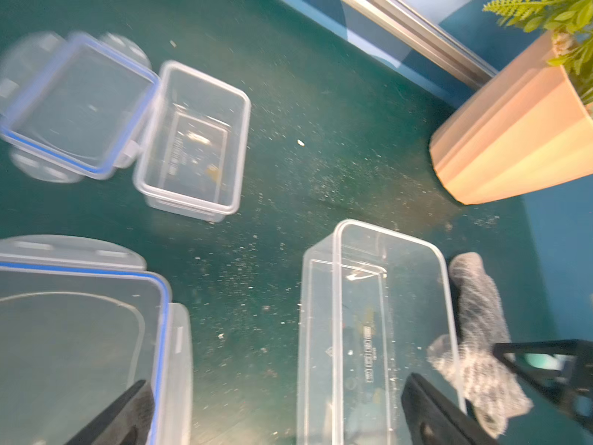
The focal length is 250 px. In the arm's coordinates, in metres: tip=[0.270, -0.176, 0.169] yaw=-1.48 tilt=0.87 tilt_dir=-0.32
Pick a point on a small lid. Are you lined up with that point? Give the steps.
Small lid: pixel (72, 93)
Spot straight below the gripper: (204, 347)
Error right in the image ~ -0.140 m
Error up in the image ~ 0.213 m
Image right, in the arm's axes = (cos(yaw), sin(yaw)) = (cos(-1.48), sin(-1.48)) = (0.091, -0.996)
Image up, in the arm's axes = (-sin(yaw), cos(yaw)) = (0.996, 0.091)
Move = error right * image right + error up * image up = -0.140 * (0.091, -0.996) + 0.213 * (0.996, 0.091) = (0.199, 0.159) m
New position = tip + move = (0.270, -0.176) + (0.199, 0.159) = (0.469, -0.017) m
Distance to move = sqrt(0.199**2 + 0.159**2) = 0.255 m
Lined up (within 0.02 m)? 0.255 >= 0.02, so no
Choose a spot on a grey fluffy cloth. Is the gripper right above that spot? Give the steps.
Grey fluffy cloth: pixel (499, 401)
Spot straight below the gripper: (204, 347)
Error right in the image ~ 0.371 m
Error up in the image ~ -0.072 m
Image right, in the arm's axes = (cos(yaw), sin(yaw)) = (cos(-1.48), sin(-1.48)) = (0.091, -0.996)
Image up, in the arm's axes = (-sin(yaw), cos(yaw)) = (0.996, 0.091)
Move = error right * image right + error up * image up = 0.371 * (0.091, -0.996) + (-0.072) * (0.996, 0.091) = (-0.038, -0.376) m
New position = tip + move = (0.270, -0.176) + (-0.038, -0.376) = (0.232, -0.552) m
Distance to move = sqrt((-0.038)**2 + (-0.376)**2) = 0.378 m
Lined up (within 0.02 m)? 0.378 >= 0.02, so no
